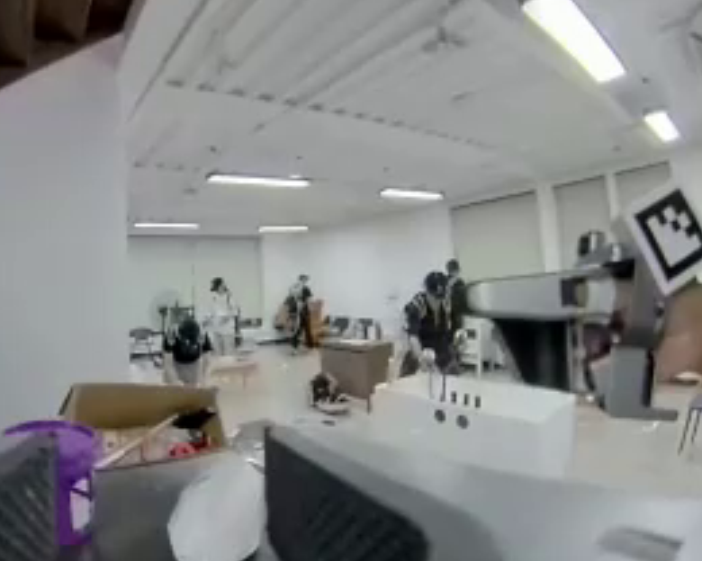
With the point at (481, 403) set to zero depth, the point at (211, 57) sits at -1.05 meters.
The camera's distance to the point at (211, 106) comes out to 2.67 meters.
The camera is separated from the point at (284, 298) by 6.32 meters.
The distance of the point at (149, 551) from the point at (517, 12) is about 2.48 meters.
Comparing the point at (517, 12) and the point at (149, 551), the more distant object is the point at (517, 12).
